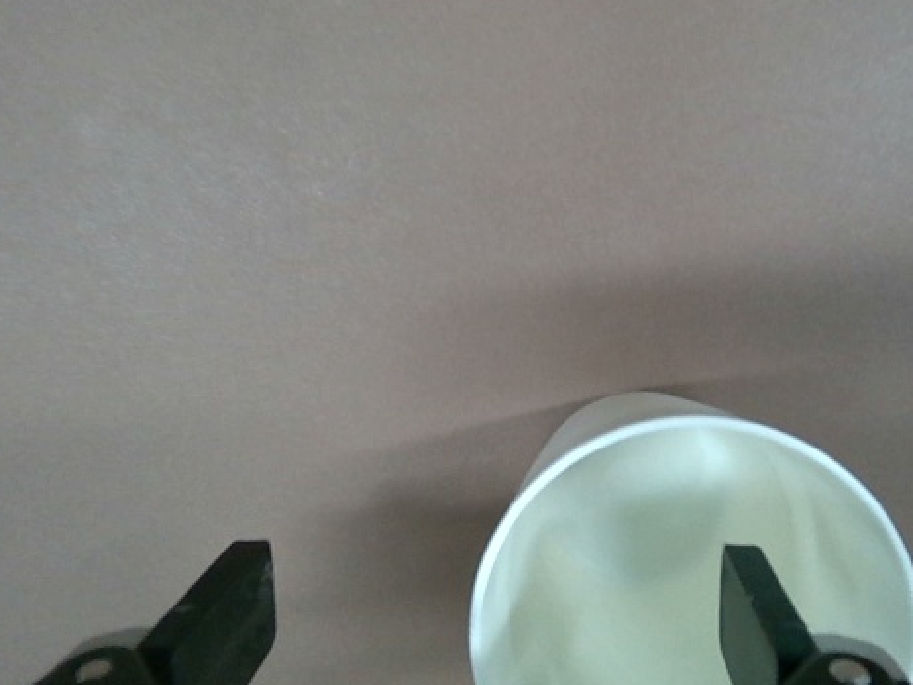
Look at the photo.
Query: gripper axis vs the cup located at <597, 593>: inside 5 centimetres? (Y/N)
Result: Y.
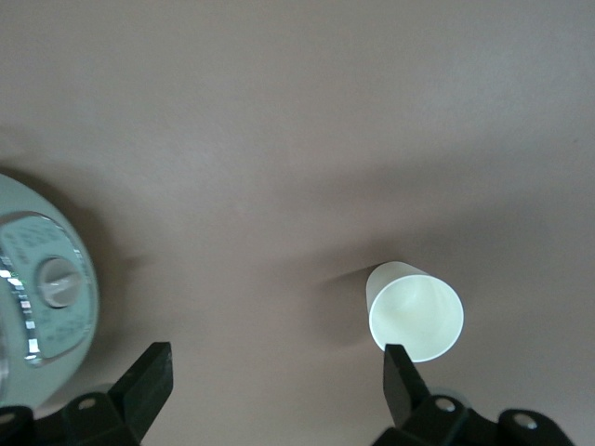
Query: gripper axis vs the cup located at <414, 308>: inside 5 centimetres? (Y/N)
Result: N.
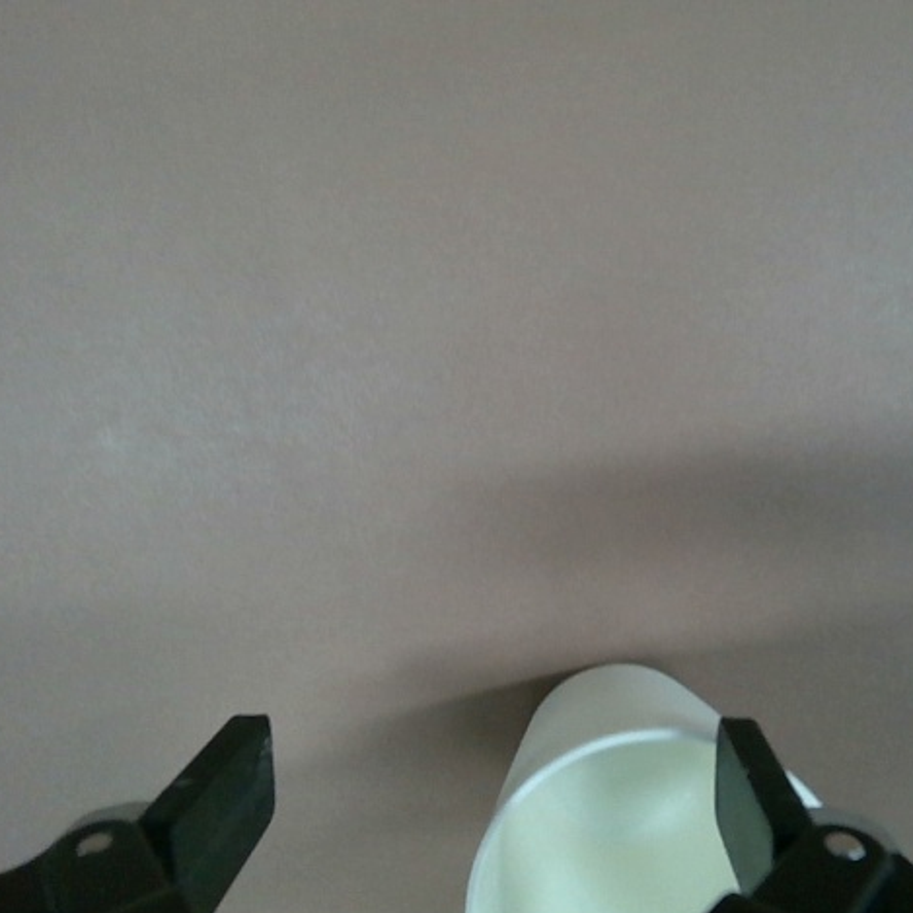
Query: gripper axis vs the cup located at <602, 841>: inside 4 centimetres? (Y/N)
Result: N.
